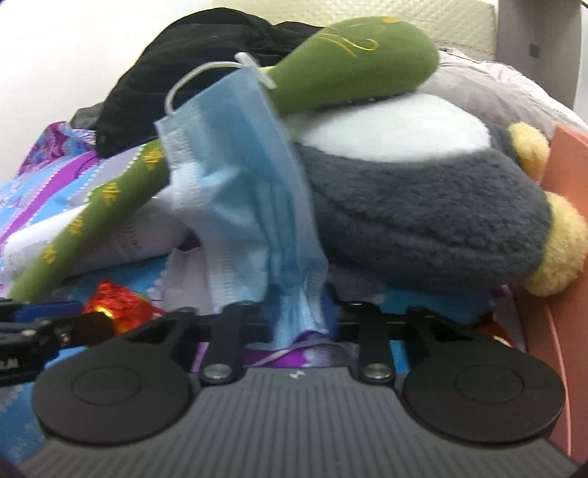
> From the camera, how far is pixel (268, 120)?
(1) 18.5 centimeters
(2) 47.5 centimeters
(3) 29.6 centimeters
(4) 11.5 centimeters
4
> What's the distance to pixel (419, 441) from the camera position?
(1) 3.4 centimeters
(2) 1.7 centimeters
1
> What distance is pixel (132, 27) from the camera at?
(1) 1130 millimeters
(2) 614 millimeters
1
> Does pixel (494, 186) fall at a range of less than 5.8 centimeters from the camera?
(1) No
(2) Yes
1
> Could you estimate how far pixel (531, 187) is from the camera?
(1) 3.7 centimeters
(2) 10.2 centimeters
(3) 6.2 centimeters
2
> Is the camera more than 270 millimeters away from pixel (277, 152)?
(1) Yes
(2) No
2
